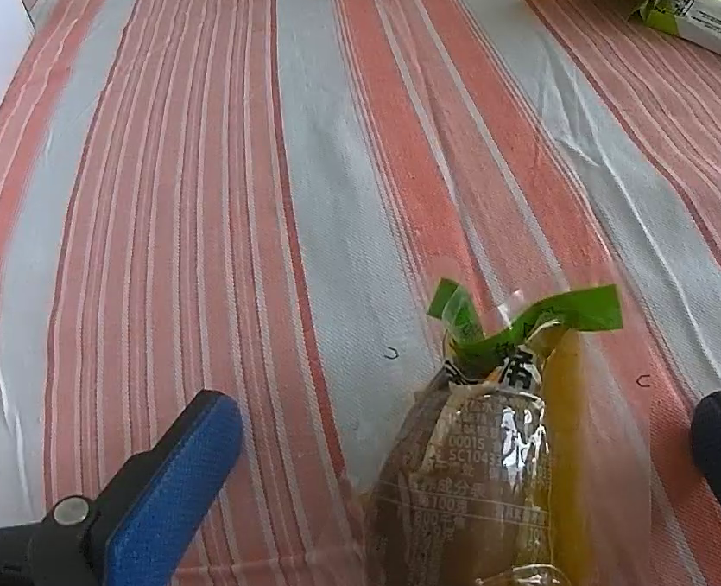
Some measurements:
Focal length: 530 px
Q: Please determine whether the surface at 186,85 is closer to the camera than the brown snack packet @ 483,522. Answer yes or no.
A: No
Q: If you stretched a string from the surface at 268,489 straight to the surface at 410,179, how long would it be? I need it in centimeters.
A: 9 cm
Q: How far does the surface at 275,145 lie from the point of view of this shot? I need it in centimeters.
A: 16 cm
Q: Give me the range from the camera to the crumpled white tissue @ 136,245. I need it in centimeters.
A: I don't see a crumpled white tissue.
